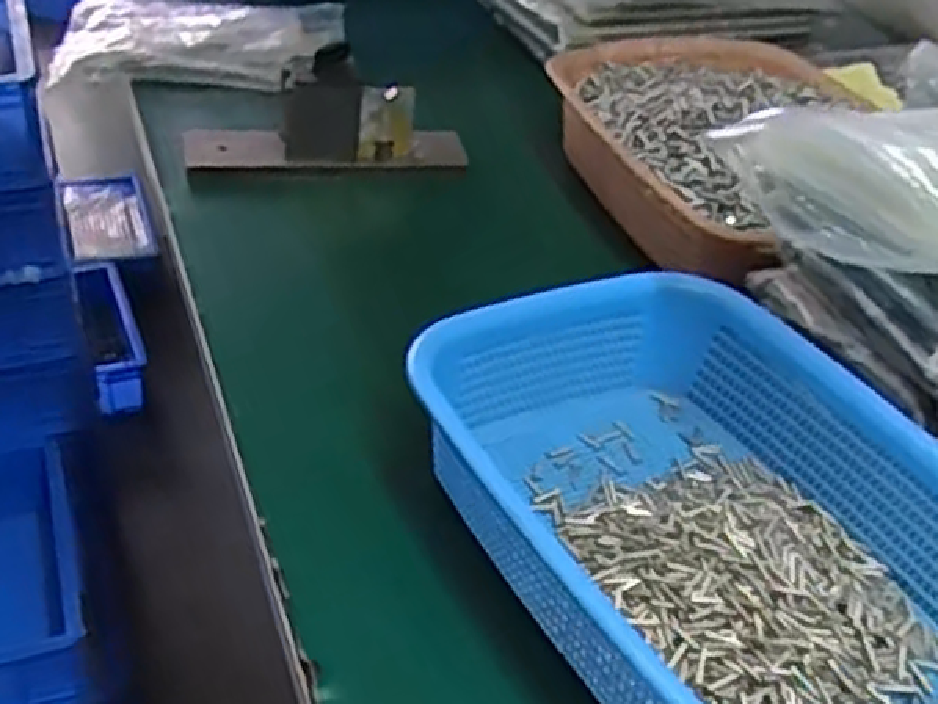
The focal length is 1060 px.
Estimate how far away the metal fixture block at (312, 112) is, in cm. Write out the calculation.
Opposite edges: (182, 137), (458, 136)
Actual span: about 20.5 cm
Span in the image = sqrt((458 - 182)^2 + (137 - 136)^2) = 276 px
Distance from the camera = focal length * actual span / span in the image = 1060 * 20.5 / 276 = 78.7 cm
